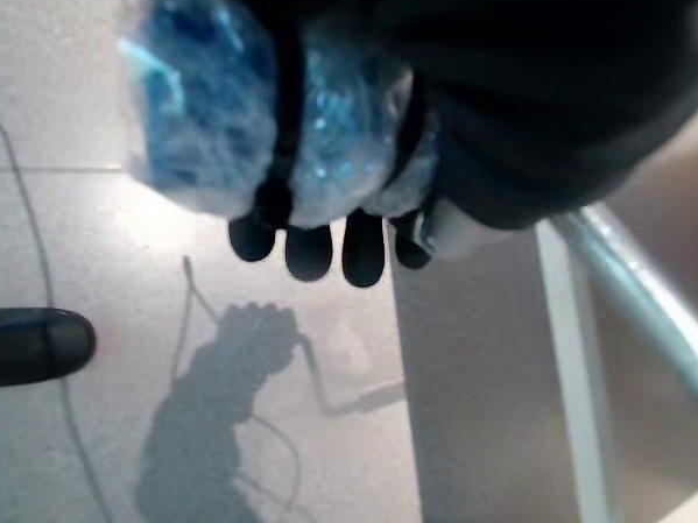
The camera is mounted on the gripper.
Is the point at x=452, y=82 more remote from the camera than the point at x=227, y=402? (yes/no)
no
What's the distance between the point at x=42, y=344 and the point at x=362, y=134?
It's about 398 mm.
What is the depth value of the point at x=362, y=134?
72 mm.
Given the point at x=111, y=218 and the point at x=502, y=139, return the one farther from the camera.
It would be the point at x=111, y=218.
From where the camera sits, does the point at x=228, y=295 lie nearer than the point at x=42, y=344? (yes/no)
no
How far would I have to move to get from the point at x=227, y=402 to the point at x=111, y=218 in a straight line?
It's about 234 mm.
